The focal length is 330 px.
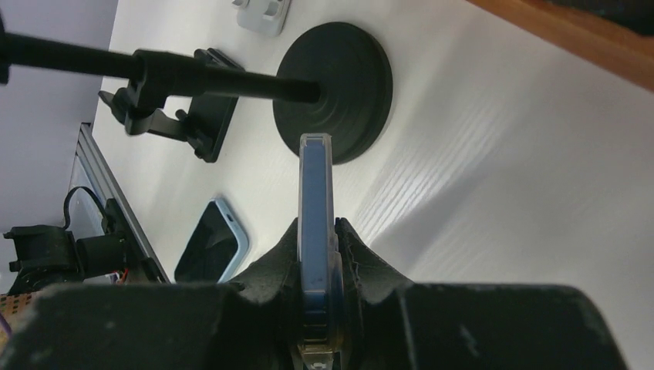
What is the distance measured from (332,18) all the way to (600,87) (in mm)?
188

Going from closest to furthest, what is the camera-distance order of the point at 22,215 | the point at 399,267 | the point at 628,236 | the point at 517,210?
the point at 628,236 < the point at 517,210 < the point at 399,267 < the point at 22,215

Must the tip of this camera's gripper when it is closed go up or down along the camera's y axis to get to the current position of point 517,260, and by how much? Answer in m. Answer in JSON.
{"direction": "down", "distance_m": 0.027}

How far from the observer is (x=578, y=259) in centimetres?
17.6

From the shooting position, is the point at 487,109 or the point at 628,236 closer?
the point at 628,236

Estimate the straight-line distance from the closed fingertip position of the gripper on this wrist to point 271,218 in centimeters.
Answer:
18.4

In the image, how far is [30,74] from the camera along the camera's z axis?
573 mm

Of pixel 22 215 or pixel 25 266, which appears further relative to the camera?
pixel 22 215

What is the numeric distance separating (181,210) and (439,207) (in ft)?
1.114

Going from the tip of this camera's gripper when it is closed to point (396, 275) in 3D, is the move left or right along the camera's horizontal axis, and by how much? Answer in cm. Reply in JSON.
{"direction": "right", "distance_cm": 2.0}

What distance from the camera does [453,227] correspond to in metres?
0.217

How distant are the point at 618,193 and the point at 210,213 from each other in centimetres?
34.4

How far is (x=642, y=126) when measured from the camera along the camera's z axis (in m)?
0.159

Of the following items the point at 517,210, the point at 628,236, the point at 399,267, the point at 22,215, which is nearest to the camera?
the point at 628,236

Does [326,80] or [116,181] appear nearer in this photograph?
[326,80]

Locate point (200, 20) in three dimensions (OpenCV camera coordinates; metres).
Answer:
(-0.146, -0.194, 0.388)

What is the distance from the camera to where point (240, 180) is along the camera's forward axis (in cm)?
35.5

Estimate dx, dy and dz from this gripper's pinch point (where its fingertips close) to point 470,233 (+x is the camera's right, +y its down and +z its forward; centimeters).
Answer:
(9.3, 1.4, 6.1)

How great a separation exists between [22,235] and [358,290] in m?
0.541

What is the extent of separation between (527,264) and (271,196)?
0.718 feet

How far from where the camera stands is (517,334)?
3.1cm

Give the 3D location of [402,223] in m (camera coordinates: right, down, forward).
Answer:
(0.056, 0.027, 0.239)

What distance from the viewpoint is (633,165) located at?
0.161 m

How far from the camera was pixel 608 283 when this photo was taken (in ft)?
0.554

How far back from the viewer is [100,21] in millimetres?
584

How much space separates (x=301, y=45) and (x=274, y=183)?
126 millimetres

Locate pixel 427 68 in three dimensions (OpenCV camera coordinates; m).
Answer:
(0.069, -0.079, 0.223)
